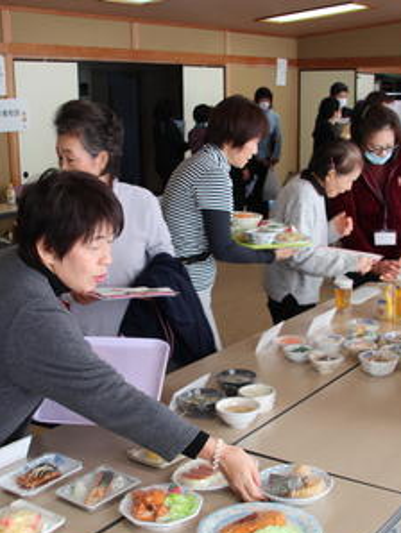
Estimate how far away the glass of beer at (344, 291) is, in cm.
280.5
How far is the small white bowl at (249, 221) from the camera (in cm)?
286.5
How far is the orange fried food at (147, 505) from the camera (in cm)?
142.7
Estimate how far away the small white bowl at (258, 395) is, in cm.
199.4
